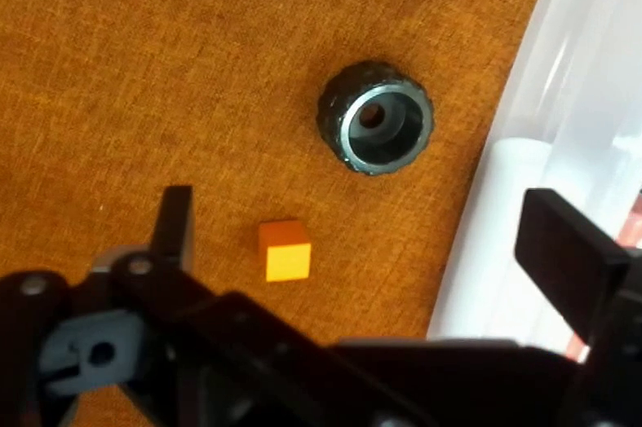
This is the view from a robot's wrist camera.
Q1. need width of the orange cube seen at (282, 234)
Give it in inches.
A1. About 1 in.

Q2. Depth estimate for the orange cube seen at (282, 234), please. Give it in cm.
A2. About 36 cm.

